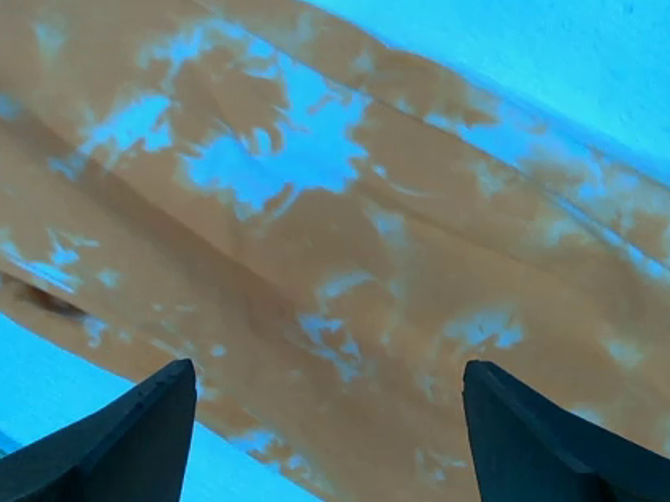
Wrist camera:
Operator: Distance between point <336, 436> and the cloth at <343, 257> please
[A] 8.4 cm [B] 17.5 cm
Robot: A
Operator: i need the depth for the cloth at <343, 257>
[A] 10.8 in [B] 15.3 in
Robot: A
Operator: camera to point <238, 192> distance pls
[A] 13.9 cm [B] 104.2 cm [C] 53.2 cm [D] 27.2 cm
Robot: D
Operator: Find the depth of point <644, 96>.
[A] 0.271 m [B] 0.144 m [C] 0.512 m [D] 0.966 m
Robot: A
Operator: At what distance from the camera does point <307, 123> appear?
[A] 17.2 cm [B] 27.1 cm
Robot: B
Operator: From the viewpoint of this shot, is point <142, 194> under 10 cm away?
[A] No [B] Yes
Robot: A
